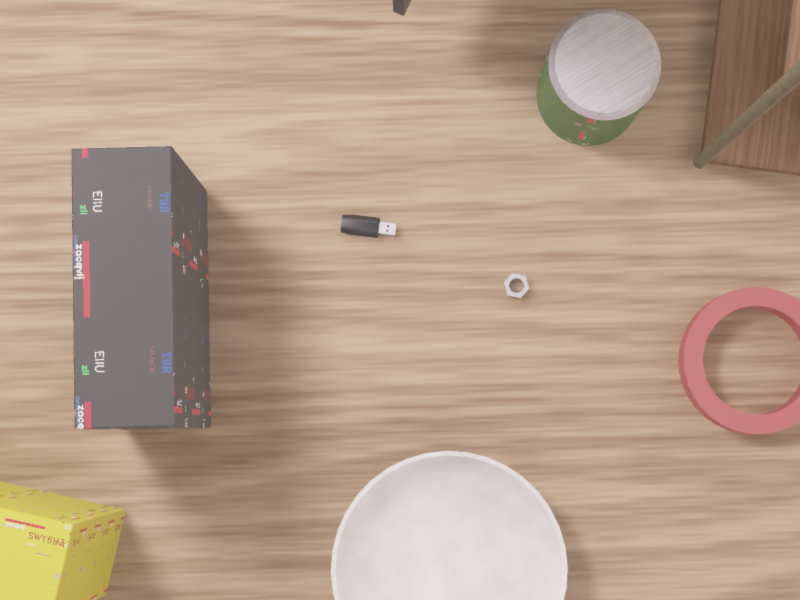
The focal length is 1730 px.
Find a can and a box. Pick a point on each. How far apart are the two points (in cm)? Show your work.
Can: pixel (597, 76), depth ~ 113.0 cm
Box: pixel (139, 290), depth ~ 103.4 cm
Gap across the image ~ 31.7 cm
Depth gap = 113.0 - 103.4 = 9.6 cm
Straight-line distance = sqrt(gap across the image**2 + depth gap**2) = sqrt(31.7**2 + 9.6**2) = 33.1 cm
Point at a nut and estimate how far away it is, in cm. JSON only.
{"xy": [522, 280], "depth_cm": 122.1}
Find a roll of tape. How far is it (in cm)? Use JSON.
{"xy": [695, 368], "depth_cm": 120.1}
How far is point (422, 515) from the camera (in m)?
1.213
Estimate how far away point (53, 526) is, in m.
1.021
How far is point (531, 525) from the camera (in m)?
1.196
